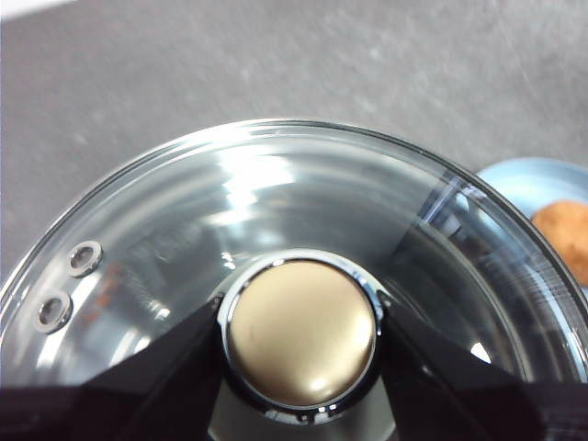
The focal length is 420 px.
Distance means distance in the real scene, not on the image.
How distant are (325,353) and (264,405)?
0.74 inches

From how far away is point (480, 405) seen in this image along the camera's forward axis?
0.067 metres

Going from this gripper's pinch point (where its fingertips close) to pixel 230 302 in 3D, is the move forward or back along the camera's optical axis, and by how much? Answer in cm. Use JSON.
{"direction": "back", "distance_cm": 2.3}

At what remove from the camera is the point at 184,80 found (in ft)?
1.470

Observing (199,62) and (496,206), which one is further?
(199,62)

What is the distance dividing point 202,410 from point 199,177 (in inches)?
4.36

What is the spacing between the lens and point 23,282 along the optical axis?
0.166m

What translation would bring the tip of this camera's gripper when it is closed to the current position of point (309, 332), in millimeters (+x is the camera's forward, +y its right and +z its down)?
(-30, 2, 1)

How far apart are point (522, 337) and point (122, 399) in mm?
146

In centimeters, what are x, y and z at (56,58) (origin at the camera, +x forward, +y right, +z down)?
(46.4, -27.1, -18.1)

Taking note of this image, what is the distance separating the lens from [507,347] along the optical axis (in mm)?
160

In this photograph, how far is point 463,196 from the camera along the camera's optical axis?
176 millimetres

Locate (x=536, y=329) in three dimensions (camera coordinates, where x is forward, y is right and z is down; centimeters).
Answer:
(15.7, 8.8, 4.1)

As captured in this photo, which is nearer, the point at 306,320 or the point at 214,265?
the point at 306,320

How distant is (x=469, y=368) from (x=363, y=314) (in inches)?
1.12

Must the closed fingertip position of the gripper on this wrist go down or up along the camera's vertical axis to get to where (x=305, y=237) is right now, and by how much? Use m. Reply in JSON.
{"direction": "up", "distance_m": 0.019}

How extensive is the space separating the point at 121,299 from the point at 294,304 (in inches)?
4.02

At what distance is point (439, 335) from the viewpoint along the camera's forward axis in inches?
3.90

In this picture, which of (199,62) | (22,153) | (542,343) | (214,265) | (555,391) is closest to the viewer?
(555,391)

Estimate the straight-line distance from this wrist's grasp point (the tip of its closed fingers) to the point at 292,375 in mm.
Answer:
35

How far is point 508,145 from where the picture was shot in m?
0.427

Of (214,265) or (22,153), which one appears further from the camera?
(22,153)

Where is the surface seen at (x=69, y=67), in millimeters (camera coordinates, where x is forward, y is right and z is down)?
(455, -251, -167)

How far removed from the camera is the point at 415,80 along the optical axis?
0.469m

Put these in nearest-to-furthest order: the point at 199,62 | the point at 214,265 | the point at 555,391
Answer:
the point at 555,391, the point at 214,265, the point at 199,62

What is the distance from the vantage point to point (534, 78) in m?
0.485

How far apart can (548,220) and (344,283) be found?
28.7 centimetres
